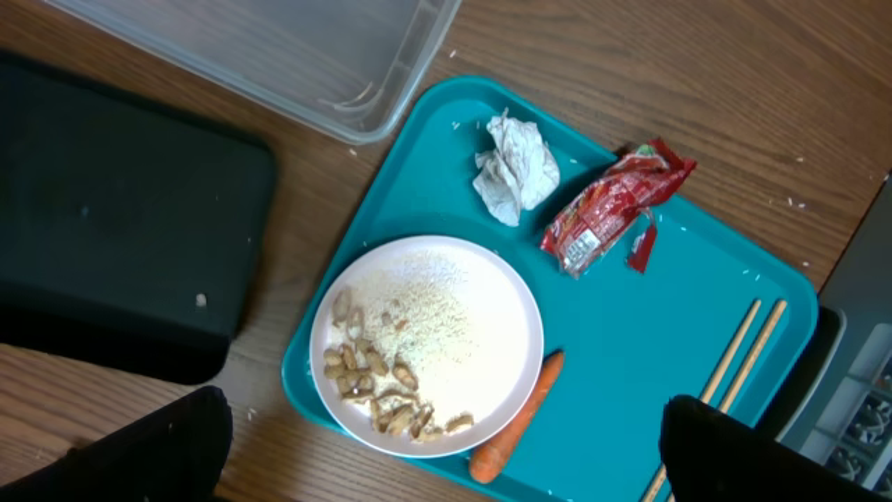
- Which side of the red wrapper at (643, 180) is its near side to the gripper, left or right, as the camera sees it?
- Left
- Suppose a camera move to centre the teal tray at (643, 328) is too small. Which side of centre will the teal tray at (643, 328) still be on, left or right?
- Right
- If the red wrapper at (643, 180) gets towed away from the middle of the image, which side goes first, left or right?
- Right
